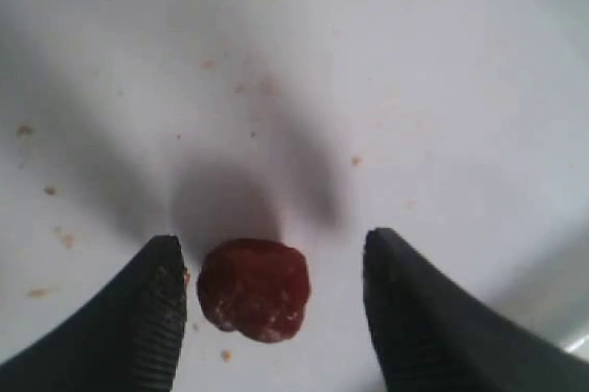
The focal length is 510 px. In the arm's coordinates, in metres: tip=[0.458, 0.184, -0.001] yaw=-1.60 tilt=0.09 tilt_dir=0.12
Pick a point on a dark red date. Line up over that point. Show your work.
Dark red date: pixel (253, 285)
Spot straight below the gripper: (271, 271)
Gap right in the picture ≈ -0.004 m
Gap up in the picture ≈ -0.001 m
Picture right, in the arm's axes = (cos(yaw), sin(yaw)) = (cos(-1.60), sin(-1.60)) = (-0.029, -1.000)
Picture up, in the arm's axes = (-sin(yaw), cos(yaw)) = (1.000, -0.029)
Move = gap right × picture right + gap up × picture up = -0.004 × (-0.029, -1.000) + (-0.001) × (1.000, -0.029) = (-0.001, 0.004) m
New position = tip + move = (0.458, 0.184) + (-0.001, 0.004) = (0.457, 0.188) m
Distance to move = √((-0.001)² + 0.004²) = 0.004 m
Lined up before the move (within 0.02 m)? 0.004 < 0.02, so yes
